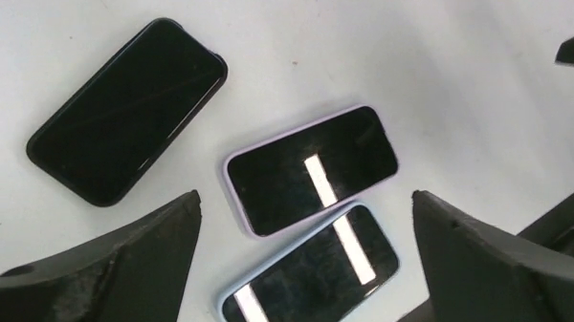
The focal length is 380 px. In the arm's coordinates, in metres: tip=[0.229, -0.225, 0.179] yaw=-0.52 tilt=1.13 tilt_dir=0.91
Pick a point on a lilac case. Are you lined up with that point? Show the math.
Lilac case: at (335, 206)
Going straight down, the gripper lands at: (247, 214)
Error right in the image ≈ 0.074 m
Error up in the image ≈ 0.007 m
Image right, in the arm's axes = (cos(yaw), sin(yaw)) = (cos(-0.52), sin(-0.52)) = (0.868, -0.497)
Image up, in the arm's axes = (-sin(yaw), cos(yaw)) = (0.497, 0.868)
Move = error right · image right + error up · image up = 0.074 · (0.868, -0.497) + 0.007 · (0.497, 0.868) = (0.068, -0.031) m
New position = tip + move = (0.229, -0.225) + (0.068, -0.031) = (0.297, -0.256) m
Length of the move = √(0.068² + (-0.031)²) = 0.075 m
Lined up (within 0.02 m)? 0.075 ≥ 0.02, so no
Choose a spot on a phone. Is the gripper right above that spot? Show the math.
Phone: at (99, 144)
Going straight down, the gripper lands at: (247, 214)
Error right in the image ≈ -0.109 m
Error up in the image ≈ 0.048 m
Image right, in the arm's axes = (cos(yaw), sin(yaw)) = (cos(-0.52), sin(-0.52)) = (0.868, -0.497)
Image up, in the arm's axes = (-sin(yaw), cos(yaw)) = (0.497, 0.868)
Move = error right · image right + error up · image up = -0.109 · (0.868, -0.497) + 0.048 · (0.497, 0.868) = (-0.071, 0.096) m
New position = tip + move = (0.229, -0.225) + (-0.071, 0.096) = (0.158, -0.129) m
Length of the move = √((-0.071)² + 0.096²) = 0.119 m
Lined up (within 0.02 m)? 0.119 ≥ 0.02, so no
